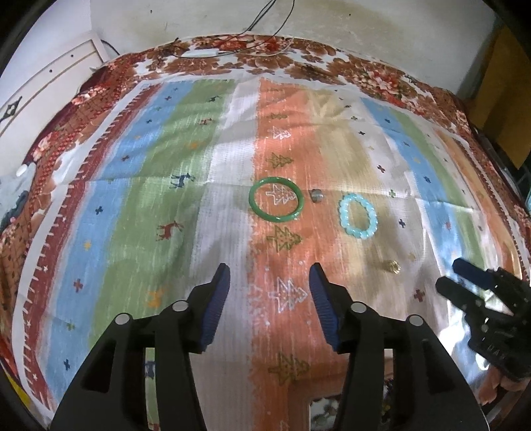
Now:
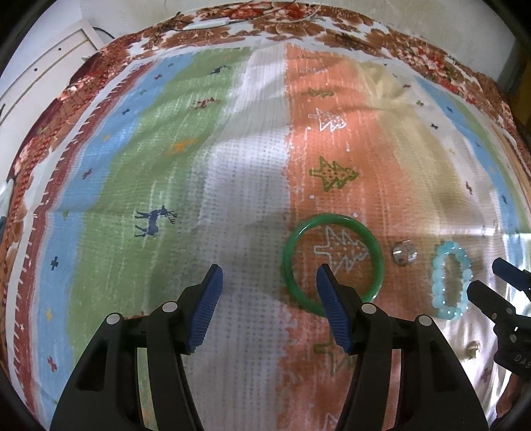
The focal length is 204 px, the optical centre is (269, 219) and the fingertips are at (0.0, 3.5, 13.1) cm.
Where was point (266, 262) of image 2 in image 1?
[241, 197]
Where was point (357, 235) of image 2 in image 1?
[290, 188]
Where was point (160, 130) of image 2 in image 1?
[179, 135]
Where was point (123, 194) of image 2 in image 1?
[161, 167]
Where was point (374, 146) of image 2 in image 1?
[306, 146]
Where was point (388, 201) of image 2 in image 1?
[309, 172]
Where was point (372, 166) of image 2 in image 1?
[302, 156]
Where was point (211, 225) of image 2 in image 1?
[214, 182]
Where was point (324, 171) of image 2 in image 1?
[273, 159]
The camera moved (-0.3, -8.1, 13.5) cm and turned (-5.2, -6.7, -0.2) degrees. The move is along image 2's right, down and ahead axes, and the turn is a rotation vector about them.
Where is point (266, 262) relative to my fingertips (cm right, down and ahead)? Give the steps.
In image 1: (241, 197)
Lens distortion: small
With the camera's turn undone = (241, 197) rotated by (5.2, 6.7, 0.2) degrees = (265, 178)
Parallax in y = 178 - 262 = -84 px
Pixels from centre = 178 - 219 = -41 px
Depth = (focal length × move down - pixels from centre × move ahead) / parallax = (204 × (-8.1) - (-41) × 13.5) / (-84) = (-1652.4 - (-553.5)) / (-84) = -1098.9 / (-84) = 13.1 cm
Right of the camera = (x - centre x) × depth / focal length = (266 - 269) × 13.1 / 204 = -0.2 cm
Down from the camera = (y - centre y) × depth / focal length = (262 - 219) × 13.1 / 204 = 2.8 cm
Offset = (right, down, depth) - fingertips = (-0.2, 2.8, 13.1) - (0.0, 3.5, 13.1) = (-0.2, -0.7, 0.0) cm
If I closed now, would that point be between the fingertips? yes
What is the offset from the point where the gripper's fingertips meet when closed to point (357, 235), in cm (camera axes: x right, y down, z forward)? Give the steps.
In image 1: (290, 188)
Lens distortion: small
With the camera's turn undone = (290, 188) rotated by (5.2, 6.7, 0.2) degrees = (315, 168)
Parallax in y = 168 - 235 = -67 px
Pixels from centre = 168 - 219 = -51 px
Depth = (focal length × move down - pixels from centre × move ahead) / parallax = (204 × (-8.1) - (-51) × 13.5) / (-67) = (-1652.4 - (-688.5)) / (-67) = -963.9 / (-67) = 14.4 cm
Right of the camera ≈ 6.7 cm
Down from the camera ≈ 1.3 cm
Offset = (right, down, depth) - fingertips = (6.7, 1.3, 14.4) - (0.0, 3.5, 13.1) = (6.7, -2.2, 1.3) cm
If I closed now, would that point be between the fingertips? no
